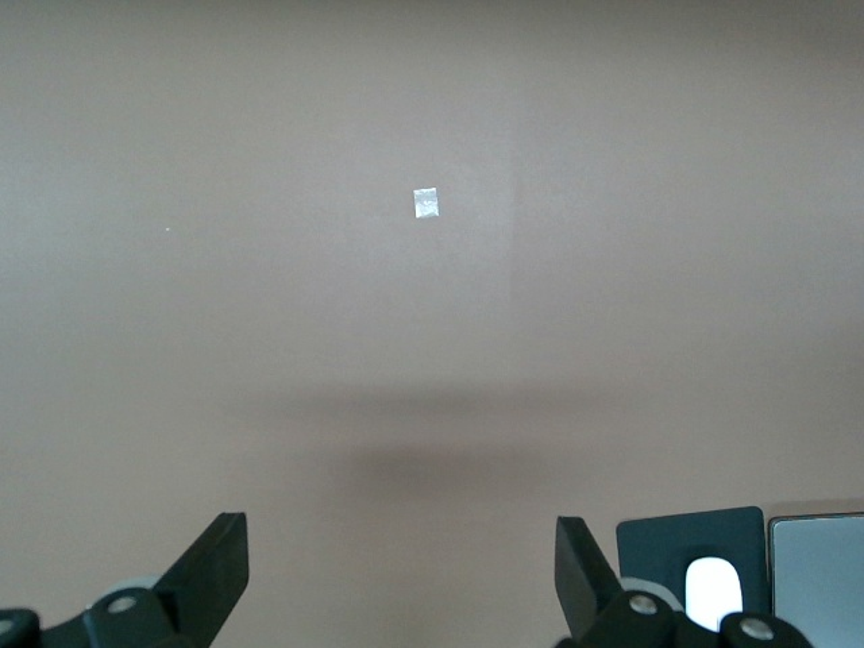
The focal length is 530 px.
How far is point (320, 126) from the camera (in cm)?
54.4
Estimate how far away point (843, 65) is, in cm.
52.5
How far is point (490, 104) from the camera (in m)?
0.538
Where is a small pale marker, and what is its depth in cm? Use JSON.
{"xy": [424, 196], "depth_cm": 54.9}
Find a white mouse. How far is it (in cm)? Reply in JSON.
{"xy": [712, 586], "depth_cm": 56.4}
